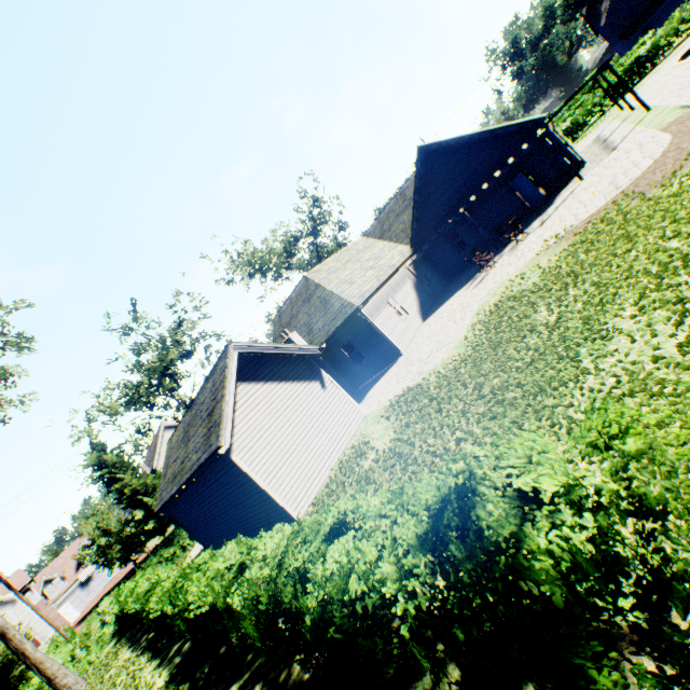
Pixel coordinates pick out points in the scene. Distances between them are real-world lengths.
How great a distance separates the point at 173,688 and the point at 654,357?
466 inches

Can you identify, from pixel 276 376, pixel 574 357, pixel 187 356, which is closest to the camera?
pixel 574 357

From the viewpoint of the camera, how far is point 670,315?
5078mm

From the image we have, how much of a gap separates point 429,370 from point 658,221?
7135 millimetres

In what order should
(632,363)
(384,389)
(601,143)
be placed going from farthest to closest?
(601,143) → (384,389) → (632,363)

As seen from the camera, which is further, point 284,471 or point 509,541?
point 284,471

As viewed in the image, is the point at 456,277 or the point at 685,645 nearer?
the point at 685,645

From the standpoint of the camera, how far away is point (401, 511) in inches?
130

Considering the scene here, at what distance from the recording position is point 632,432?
224 cm

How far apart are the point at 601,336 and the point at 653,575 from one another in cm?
545

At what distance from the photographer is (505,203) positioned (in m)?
21.3

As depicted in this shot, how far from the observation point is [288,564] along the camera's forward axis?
4.45 m

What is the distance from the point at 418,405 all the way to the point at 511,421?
4332mm

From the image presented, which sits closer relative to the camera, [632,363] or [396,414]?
[632,363]

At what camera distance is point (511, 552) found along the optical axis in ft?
6.52

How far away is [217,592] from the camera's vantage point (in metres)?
6.09

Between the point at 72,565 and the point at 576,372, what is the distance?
68167 millimetres

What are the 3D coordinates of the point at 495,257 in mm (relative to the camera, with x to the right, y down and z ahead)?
(8256, -4823, 18938)

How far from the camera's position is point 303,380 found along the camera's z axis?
13680 millimetres

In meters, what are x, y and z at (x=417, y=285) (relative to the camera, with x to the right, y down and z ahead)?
(4.80, -3.94, 22.73)

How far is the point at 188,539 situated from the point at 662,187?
31.1 meters

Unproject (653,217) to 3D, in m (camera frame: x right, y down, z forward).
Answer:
(6.96, -2.88, 7.77)

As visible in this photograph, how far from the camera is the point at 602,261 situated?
26.5 feet
